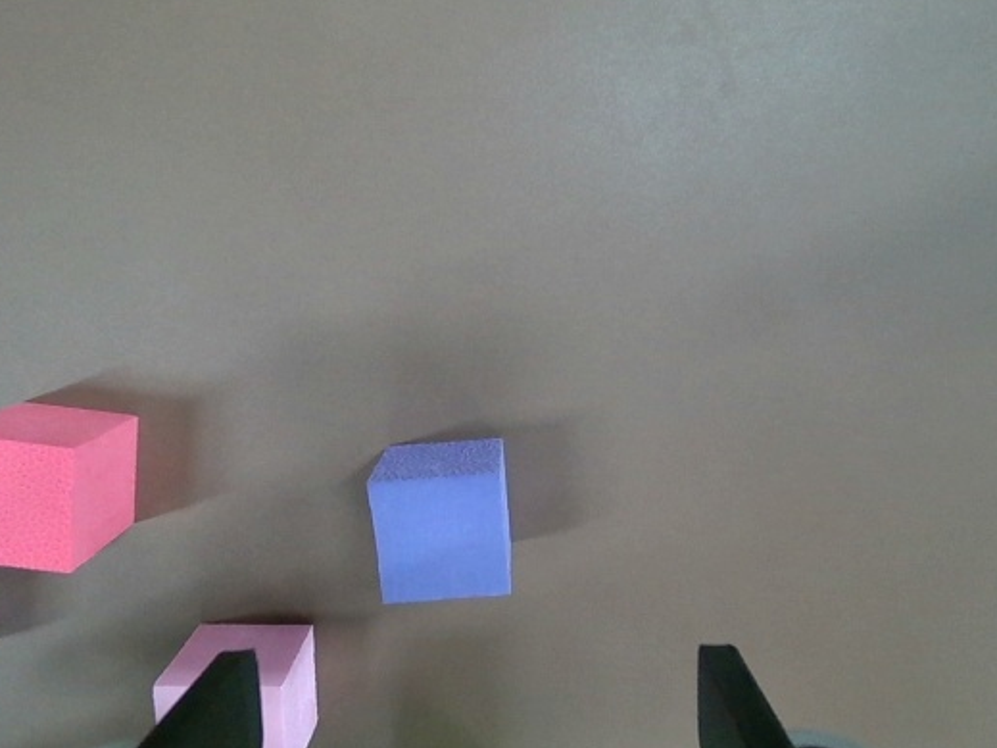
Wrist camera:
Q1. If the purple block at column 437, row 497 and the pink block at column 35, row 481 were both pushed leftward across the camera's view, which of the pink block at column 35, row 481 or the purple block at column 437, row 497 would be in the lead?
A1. the pink block

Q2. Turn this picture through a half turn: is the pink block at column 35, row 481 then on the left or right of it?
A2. right

